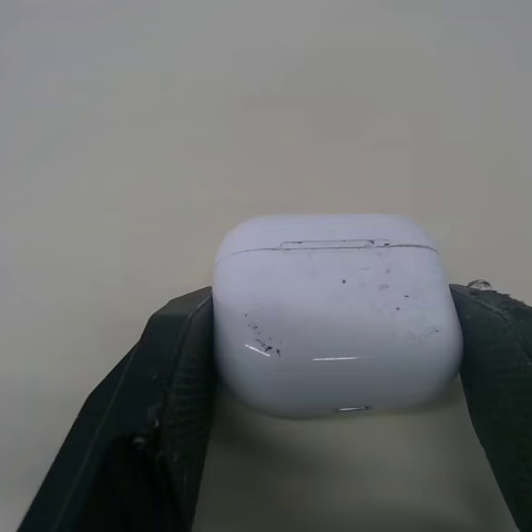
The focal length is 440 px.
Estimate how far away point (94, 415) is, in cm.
6.1
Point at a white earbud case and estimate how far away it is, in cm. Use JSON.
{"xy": [337, 313], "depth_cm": 8.1}
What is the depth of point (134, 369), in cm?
6.5
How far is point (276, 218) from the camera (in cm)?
9.8
